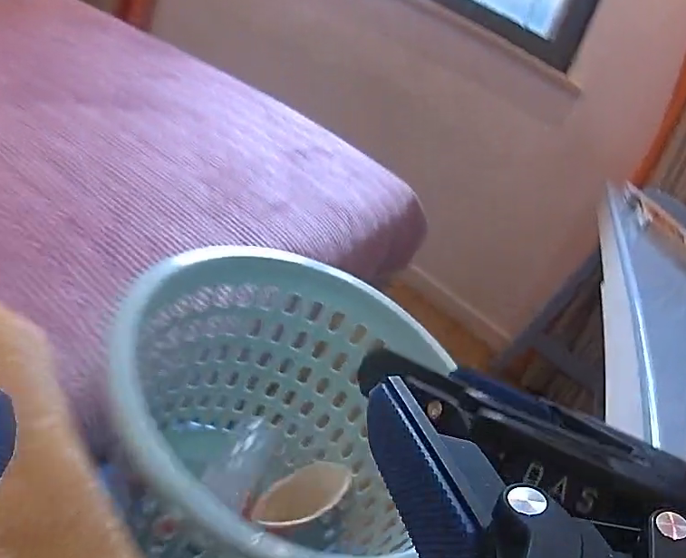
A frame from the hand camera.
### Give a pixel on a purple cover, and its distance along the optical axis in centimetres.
(13,119), 75 cm

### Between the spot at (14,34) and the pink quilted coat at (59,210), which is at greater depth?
The camera can't see the pink quilted coat from here.

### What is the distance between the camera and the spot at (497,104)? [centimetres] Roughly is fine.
Approx. 176 cm.

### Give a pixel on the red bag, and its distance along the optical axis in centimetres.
I don't see the red bag anywhere in the frame.

